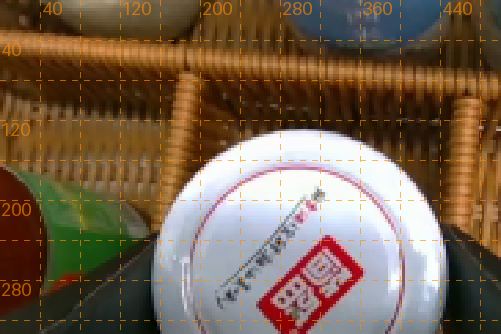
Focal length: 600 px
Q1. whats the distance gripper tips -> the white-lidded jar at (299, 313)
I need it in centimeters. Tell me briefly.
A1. Close to 3.7 cm.

